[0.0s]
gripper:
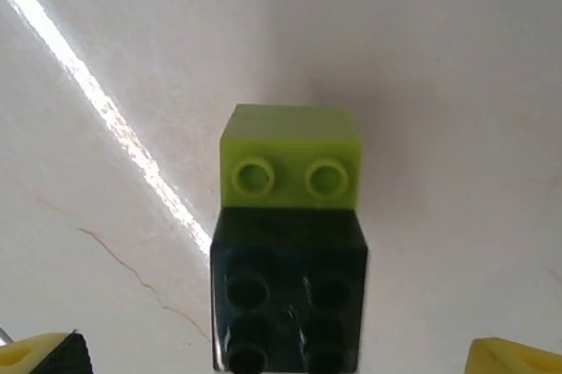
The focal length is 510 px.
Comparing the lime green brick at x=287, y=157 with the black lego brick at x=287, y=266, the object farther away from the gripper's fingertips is the lime green brick.
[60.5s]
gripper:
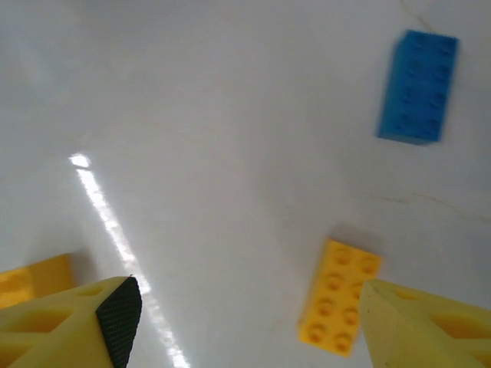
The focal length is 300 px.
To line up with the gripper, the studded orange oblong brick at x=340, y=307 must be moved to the left in this image.
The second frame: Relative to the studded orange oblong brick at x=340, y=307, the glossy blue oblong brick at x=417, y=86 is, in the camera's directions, 46 millimetres right, 131 millimetres up and 0 millimetres back.
